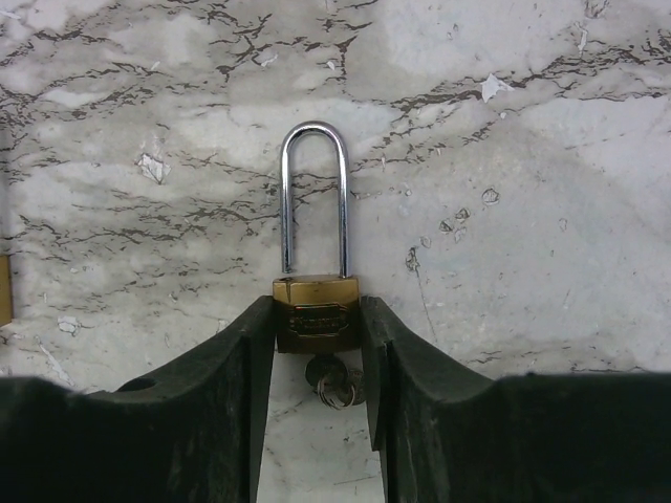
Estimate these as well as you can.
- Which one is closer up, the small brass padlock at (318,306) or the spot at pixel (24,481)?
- The spot at pixel (24,481).
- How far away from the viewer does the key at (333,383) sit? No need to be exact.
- 0.15 m.
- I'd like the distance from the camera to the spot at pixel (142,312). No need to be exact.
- 0.15 m.
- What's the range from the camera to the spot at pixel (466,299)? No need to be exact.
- 0.15 m.
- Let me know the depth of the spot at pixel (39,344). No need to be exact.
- 0.16 m.
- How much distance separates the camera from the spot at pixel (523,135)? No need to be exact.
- 0.14 m.
